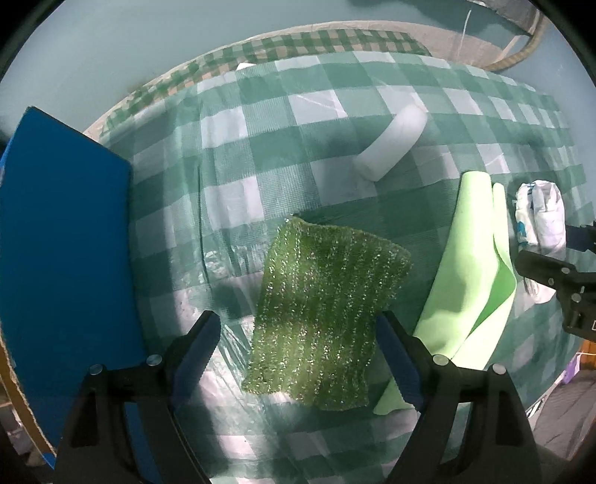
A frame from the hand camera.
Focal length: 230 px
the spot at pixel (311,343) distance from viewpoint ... 4.6 inches.
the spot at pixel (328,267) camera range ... 4.5 inches.
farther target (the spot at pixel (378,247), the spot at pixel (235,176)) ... The spot at pixel (235,176).
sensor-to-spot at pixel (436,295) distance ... 4.8 inches.
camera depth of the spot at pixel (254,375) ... 4.6 inches.
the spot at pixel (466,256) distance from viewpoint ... 4.7 inches.
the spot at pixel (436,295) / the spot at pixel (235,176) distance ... 5.8 inches.
